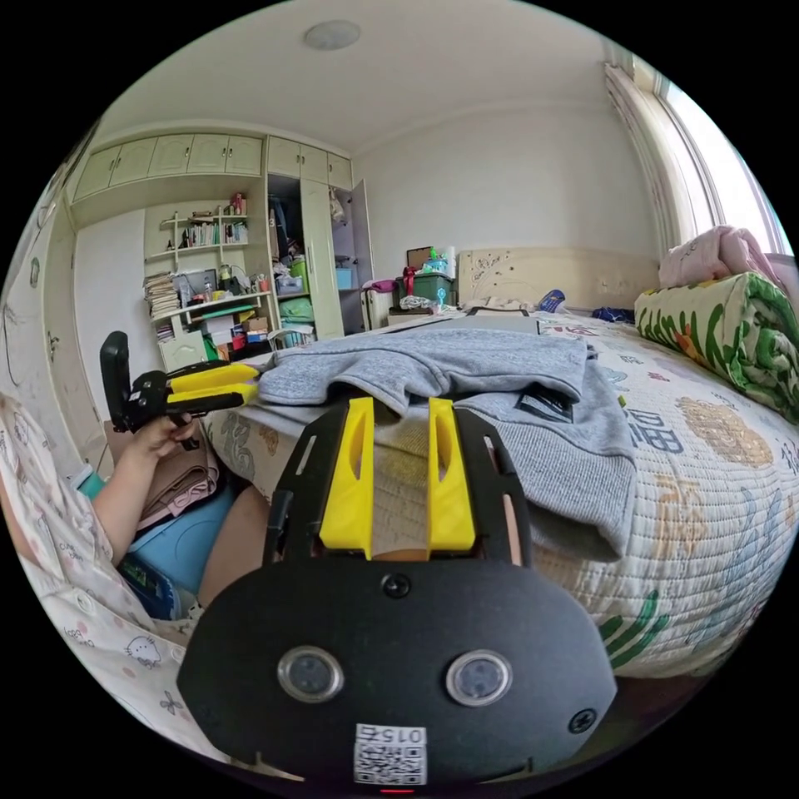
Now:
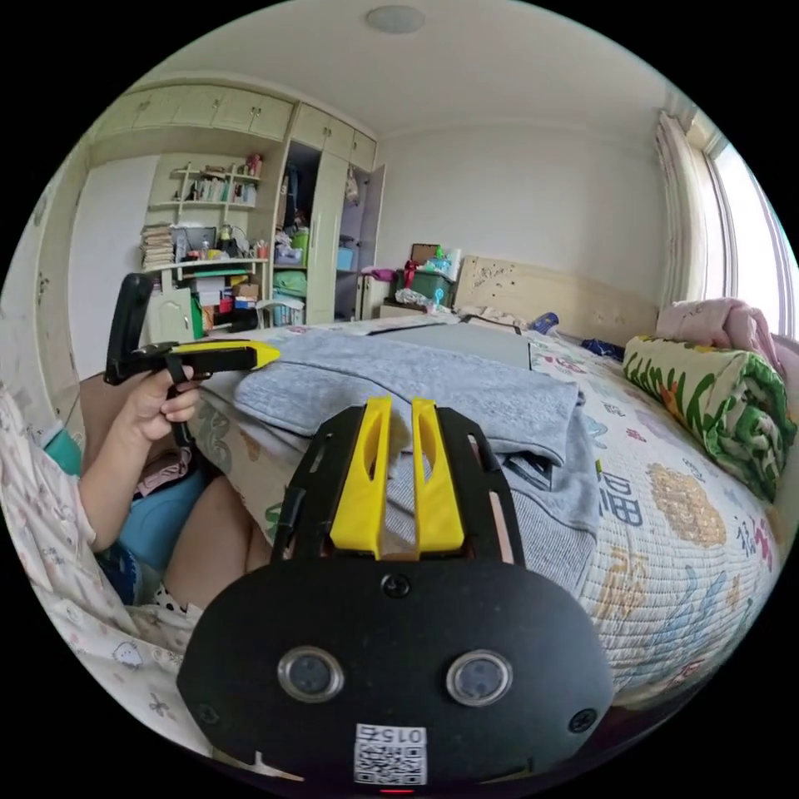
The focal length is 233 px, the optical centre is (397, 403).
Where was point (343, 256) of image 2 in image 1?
[342, 276]
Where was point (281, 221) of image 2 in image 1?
[276, 253]
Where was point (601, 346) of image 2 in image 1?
[611, 313]
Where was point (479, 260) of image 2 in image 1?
[474, 253]
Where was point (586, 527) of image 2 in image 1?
[620, 451]
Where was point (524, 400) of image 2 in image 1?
[530, 353]
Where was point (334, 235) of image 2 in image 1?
[329, 258]
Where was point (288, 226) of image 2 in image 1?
[284, 257]
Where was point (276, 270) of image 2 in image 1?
[281, 300]
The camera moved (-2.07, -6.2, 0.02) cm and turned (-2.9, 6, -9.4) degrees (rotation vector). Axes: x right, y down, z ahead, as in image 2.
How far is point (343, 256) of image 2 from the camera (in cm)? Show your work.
Same point in image 1: (342, 276)
Lens distortion: too large to triangulate
Estimated depth ≈ 328.0 cm
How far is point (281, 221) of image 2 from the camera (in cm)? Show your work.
Same point in image 1: (276, 253)
Lens distortion: too large to triangulate
Estimated depth ≈ 226.6 cm
